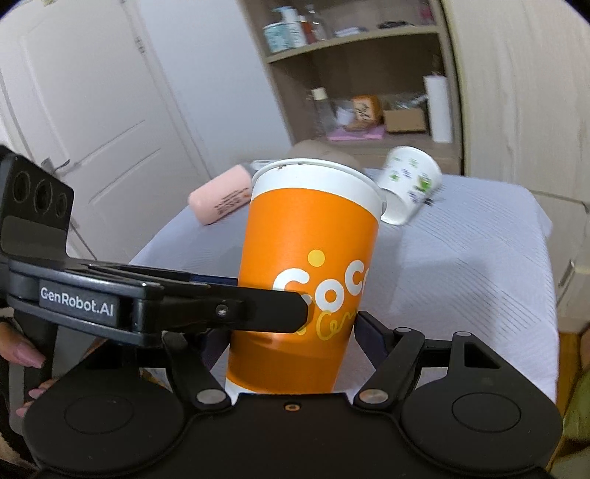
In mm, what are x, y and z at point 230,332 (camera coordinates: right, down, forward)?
(-29, 37, 126)

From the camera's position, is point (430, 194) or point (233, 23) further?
point (233, 23)

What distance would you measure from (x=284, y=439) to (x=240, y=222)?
0.38 meters

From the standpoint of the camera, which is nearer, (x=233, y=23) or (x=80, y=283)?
(x=80, y=283)

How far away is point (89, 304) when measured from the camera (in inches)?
2.67

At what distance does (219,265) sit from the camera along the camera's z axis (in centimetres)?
34.0

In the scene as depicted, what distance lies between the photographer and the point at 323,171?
128 millimetres

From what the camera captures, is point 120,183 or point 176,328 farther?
point 120,183

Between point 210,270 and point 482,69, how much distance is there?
60.1cm

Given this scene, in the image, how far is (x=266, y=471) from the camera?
3.7 centimetres

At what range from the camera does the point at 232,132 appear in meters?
1.31

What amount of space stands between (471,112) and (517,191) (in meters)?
0.26

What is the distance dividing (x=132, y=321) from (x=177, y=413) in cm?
3.6

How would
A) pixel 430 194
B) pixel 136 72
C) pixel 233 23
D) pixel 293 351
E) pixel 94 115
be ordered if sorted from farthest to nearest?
1. pixel 136 72
2. pixel 94 115
3. pixel 233 23
4. pixel 430 194
5. pixel 293 351

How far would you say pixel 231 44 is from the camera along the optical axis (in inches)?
36.70

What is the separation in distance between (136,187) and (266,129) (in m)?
0.71

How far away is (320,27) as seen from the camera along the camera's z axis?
62.0 centimetres

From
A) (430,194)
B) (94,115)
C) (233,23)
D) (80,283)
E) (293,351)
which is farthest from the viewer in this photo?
(94,115)

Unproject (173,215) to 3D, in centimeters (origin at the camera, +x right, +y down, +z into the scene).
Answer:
(-65.3, -21.9, 141.9)

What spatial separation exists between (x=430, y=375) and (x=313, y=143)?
0.32m

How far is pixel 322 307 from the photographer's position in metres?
0.12

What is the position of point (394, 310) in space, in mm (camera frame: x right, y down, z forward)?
(88, 47, 219)

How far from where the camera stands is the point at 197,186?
1.51 metres
